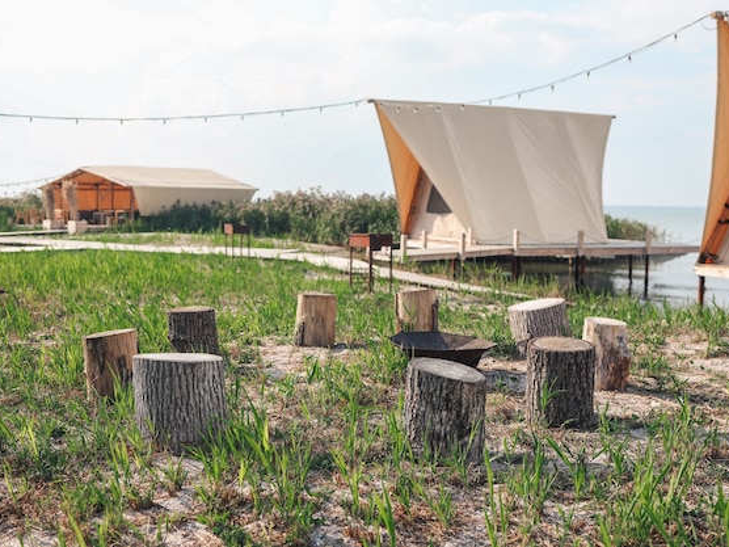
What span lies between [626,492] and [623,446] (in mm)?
705

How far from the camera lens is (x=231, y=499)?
3.89 metres

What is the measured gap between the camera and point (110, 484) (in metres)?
3.95

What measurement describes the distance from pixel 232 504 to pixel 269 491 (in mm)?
229

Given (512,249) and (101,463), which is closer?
(101,463)

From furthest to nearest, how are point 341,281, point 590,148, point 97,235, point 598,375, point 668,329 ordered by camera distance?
point 97,235
point 590,148
point 341,281
point 668,329
point 598,375

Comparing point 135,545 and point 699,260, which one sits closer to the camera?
point 135,545

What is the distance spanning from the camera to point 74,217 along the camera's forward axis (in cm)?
3007

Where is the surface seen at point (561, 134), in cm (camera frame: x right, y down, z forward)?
(531, -374, 2078)

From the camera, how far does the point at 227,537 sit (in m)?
3.53

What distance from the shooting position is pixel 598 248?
65.5 feet

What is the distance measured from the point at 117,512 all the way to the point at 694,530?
2664mm

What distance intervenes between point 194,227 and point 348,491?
25.9 meters

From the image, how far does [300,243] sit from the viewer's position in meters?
22.8

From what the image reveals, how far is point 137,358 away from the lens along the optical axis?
4.72m

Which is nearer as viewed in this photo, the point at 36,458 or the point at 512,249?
the point at 36,458

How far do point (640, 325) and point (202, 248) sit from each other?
41.6ft

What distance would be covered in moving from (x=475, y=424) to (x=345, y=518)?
3.43ft

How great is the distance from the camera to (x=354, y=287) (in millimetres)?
12033

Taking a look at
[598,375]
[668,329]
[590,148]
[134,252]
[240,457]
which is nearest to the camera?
[240,457]

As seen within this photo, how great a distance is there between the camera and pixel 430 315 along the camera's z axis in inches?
296

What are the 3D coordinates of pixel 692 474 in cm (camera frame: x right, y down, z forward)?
(168, 103, 395)

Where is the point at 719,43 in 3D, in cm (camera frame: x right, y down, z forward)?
(550, -356, 1195)
